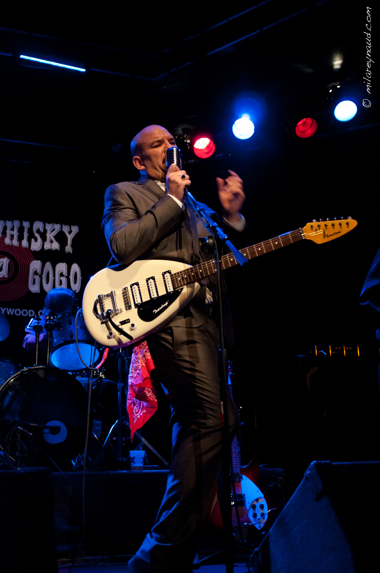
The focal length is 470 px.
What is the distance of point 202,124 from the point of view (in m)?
6.12

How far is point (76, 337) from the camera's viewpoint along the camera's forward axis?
8.36ft

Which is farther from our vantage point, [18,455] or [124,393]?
[124,393]

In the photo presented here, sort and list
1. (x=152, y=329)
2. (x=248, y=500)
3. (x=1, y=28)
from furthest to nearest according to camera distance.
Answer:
(x=1, y=28) → (x=248, y=500) → (x=152, y=329)

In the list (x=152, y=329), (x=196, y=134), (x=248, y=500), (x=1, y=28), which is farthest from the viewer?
(x=196, y=134)

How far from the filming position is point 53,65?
210 inches

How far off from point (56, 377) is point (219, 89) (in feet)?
13.1

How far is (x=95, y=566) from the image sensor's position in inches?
117

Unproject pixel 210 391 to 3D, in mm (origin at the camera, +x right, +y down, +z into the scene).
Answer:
(95, 480, 2170)

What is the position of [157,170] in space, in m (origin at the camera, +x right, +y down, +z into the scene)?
(-0.19, -0.69, 2.82)

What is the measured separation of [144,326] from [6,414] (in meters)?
2.56

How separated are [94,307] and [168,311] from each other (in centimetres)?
40

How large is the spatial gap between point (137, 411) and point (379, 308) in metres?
1.67

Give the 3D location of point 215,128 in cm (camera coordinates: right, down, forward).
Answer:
(34, -207, 619)

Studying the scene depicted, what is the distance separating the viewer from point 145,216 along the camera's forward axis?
2.32m

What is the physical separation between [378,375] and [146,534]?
1841mm

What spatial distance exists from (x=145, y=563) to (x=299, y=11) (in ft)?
16.4

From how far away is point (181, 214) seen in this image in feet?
7.84

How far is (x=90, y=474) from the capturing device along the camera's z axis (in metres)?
3.15

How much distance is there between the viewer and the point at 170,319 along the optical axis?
2316mm

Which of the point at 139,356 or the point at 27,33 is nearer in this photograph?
the point at 139,356

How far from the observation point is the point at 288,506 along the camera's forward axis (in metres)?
1.74
